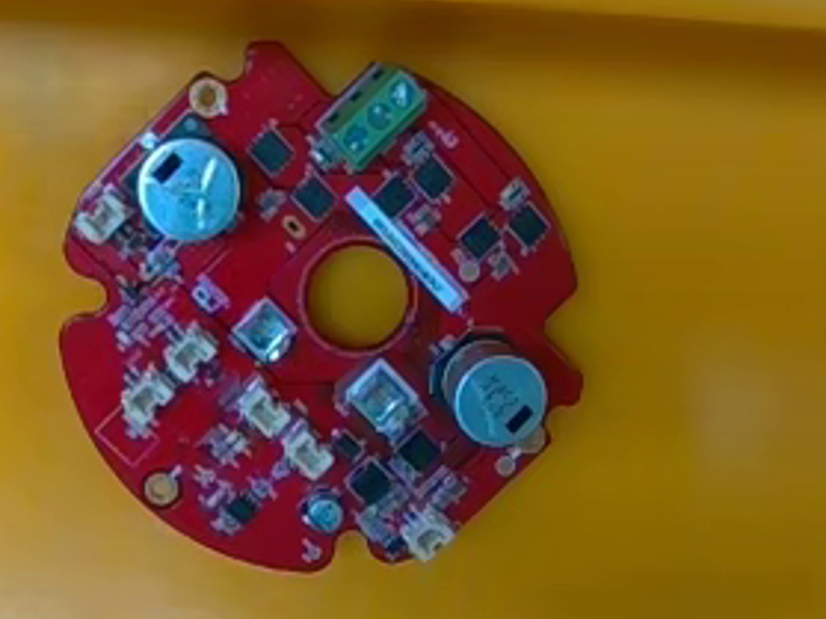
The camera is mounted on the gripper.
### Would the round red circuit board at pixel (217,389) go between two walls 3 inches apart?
No

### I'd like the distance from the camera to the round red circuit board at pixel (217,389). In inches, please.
8.3 inches

